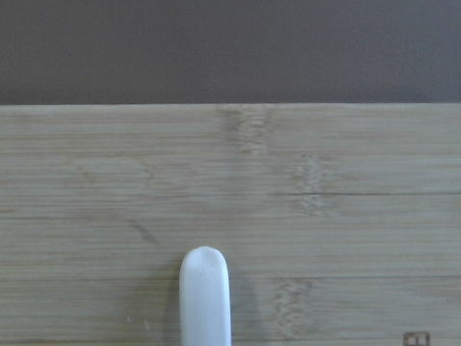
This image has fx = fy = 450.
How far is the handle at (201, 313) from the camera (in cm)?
15.3
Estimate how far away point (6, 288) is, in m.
0.161
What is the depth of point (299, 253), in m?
0.162
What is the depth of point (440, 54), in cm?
18.3
